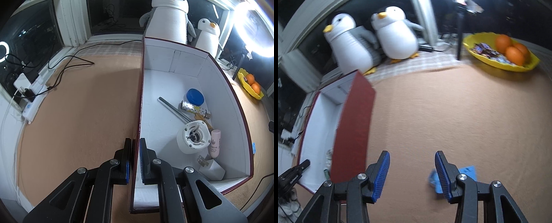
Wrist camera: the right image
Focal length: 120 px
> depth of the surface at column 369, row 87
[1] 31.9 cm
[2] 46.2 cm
1
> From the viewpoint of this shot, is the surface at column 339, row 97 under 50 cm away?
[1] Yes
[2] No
1
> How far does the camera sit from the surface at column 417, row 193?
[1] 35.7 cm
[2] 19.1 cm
2
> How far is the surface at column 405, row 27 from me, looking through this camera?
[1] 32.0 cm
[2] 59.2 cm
1
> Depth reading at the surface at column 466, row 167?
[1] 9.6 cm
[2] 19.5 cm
2
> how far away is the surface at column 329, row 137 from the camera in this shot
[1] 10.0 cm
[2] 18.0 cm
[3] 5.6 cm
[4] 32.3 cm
4
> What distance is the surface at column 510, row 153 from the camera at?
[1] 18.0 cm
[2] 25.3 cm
1
